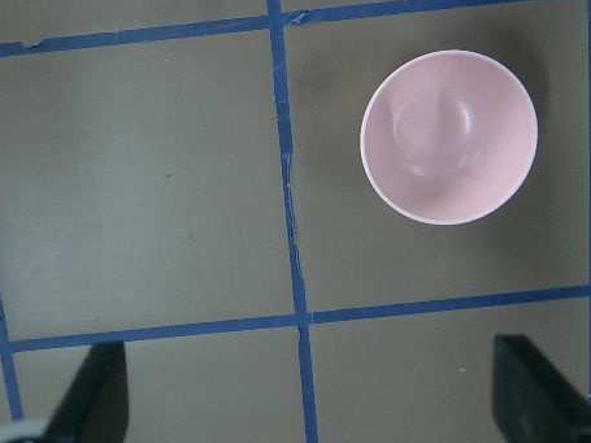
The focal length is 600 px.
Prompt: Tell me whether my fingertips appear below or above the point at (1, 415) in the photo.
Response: Above.

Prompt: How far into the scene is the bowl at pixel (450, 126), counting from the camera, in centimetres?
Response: 45.1 cm.

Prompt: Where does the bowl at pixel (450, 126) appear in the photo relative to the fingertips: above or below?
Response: Above.

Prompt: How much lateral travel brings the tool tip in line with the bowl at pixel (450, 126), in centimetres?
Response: 12.6 cm right.

